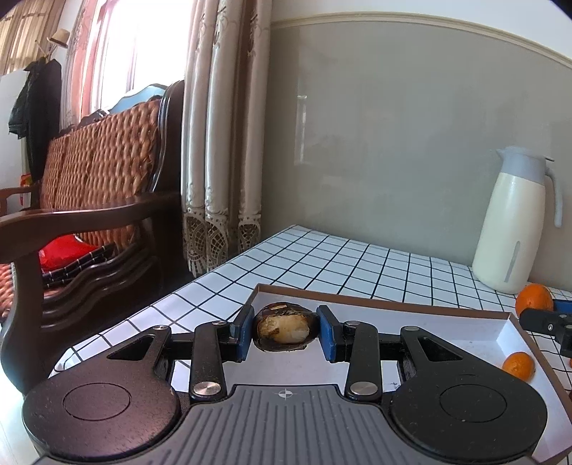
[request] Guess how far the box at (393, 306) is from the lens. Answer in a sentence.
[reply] From the viewpoint of this photo, the box at (393, 306) is 269 mm away.
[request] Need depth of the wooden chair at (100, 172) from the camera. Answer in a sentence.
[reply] The wooden chair at (100, 172) is at a depth of 764 mm.
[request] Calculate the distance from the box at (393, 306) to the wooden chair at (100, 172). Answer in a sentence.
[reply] From the box at (393, 306) to the wooden chair at (100, 172) it is 983 mm.
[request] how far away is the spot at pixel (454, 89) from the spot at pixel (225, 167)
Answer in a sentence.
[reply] A straight line from the spot at pixel (225, 167) to the spot at pixel (454, 89) would be 541 mm long.
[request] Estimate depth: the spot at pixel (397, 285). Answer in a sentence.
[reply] The camera sees the spot at pixel (397, 285) at a depth of 401 mm.
